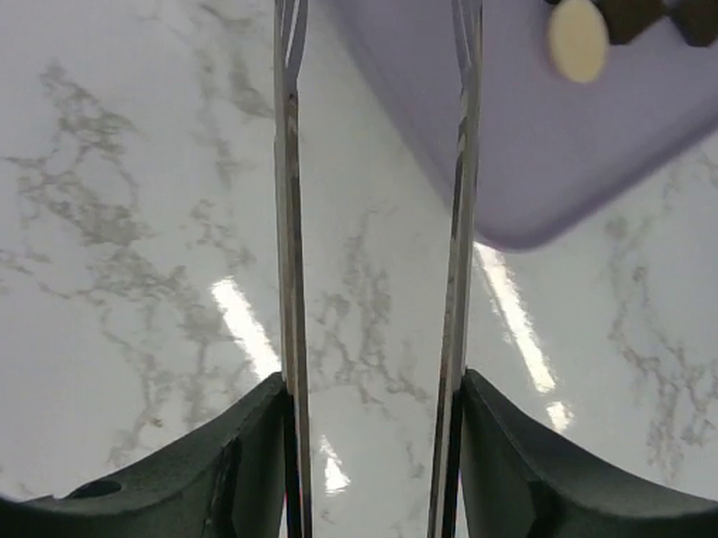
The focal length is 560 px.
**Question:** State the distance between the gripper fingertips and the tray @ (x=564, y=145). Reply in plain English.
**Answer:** The fingertips are 0.208 metres from the tray.

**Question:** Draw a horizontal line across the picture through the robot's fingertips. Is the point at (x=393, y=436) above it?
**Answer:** No.

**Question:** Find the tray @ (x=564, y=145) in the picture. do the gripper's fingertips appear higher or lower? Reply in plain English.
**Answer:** In the picture, the gripper's fingertips appear lower than the tray @ (x=564, y=145).

